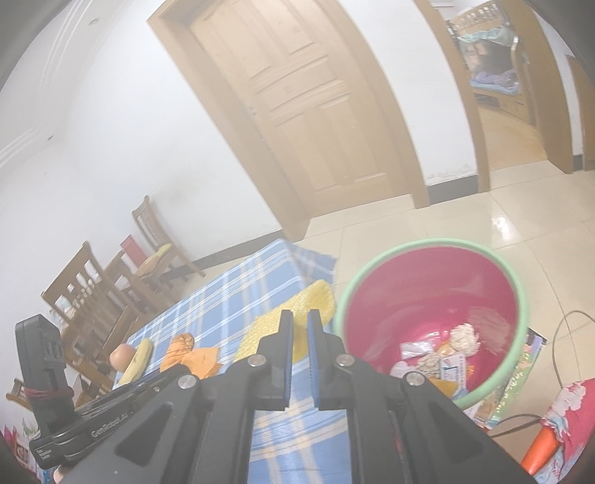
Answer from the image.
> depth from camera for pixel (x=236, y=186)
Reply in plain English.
The depth is 4.7 feet.
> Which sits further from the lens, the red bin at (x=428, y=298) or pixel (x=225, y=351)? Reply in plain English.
The red bin at (x=428, y=298) is the farther one.
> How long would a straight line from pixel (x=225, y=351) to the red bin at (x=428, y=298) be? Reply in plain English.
That's roughly 1.2 feet.
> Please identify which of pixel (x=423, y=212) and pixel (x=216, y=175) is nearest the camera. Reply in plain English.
Pixel (x=423, y=212) sits closer.
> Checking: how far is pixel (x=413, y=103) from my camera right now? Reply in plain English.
Looks like 2.7 feet.
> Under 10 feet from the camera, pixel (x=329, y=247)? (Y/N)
Y.
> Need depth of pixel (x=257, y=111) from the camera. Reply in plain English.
It's 4.2 feet away.
